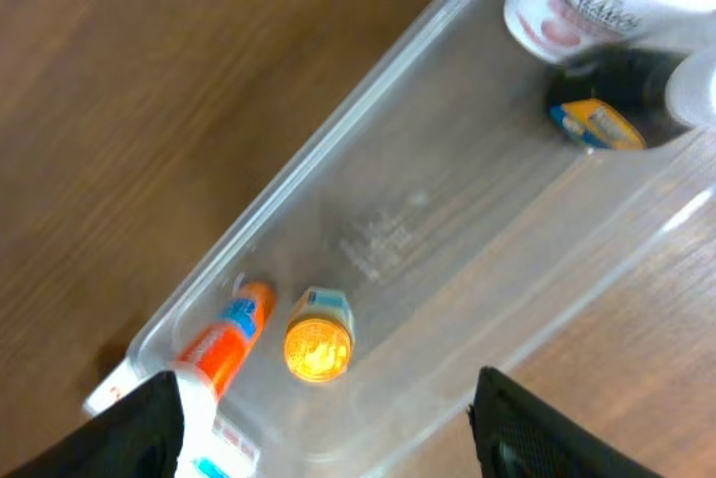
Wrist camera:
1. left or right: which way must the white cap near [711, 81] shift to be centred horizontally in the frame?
left
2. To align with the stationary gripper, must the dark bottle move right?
no
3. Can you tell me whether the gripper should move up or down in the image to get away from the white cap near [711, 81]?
down
